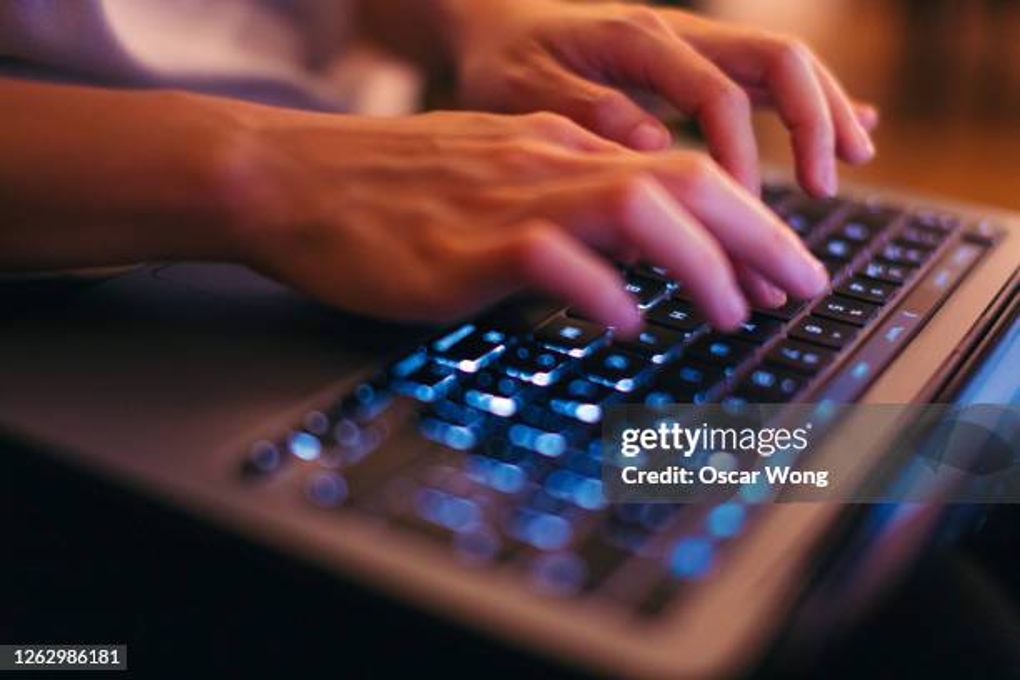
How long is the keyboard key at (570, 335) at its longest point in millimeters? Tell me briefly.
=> 18 mm or so.
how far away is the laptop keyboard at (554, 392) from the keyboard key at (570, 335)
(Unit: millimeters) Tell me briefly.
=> Somewhere around 31 mm.
